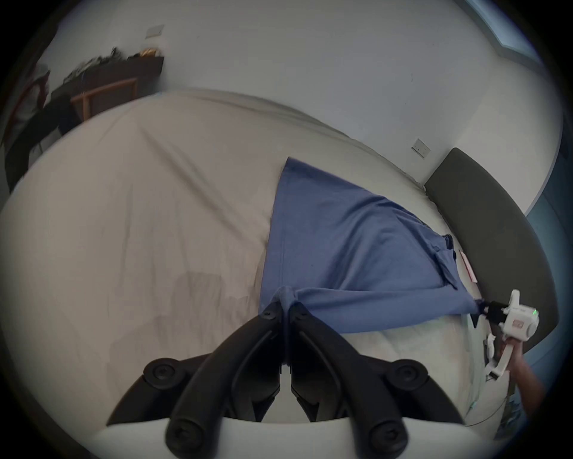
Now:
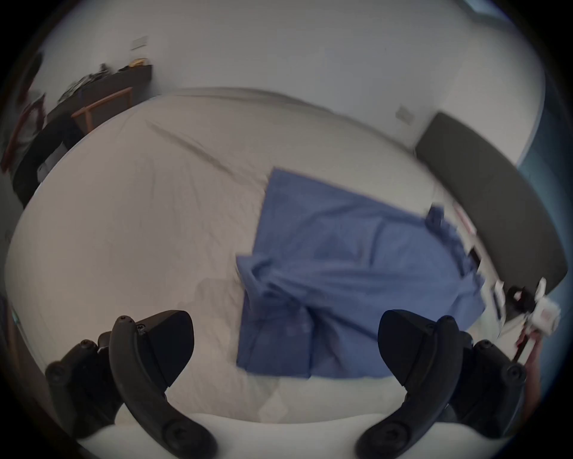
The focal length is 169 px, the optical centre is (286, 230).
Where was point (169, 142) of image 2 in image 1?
[155, 162]
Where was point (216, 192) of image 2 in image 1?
[211, 272]
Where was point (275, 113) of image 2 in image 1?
[291, 134]
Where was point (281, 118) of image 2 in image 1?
[297, 142]
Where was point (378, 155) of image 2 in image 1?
[396, 198]
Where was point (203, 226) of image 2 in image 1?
[195, 337]
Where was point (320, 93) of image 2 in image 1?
[337, 115]
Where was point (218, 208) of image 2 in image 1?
[215, 305]
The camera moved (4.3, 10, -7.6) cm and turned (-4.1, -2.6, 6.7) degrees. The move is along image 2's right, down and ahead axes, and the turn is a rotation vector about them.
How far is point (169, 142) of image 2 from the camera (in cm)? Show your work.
Match in image 1: (155, 162)
Lens distortion: too large to triangulate
Depth by eye ~ 30.5 cm
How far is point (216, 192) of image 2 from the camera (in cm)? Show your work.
Match in image 1: (211, 272)
Lens distortion: too large to triangulate
Depth by eye ~ 24.5 cm
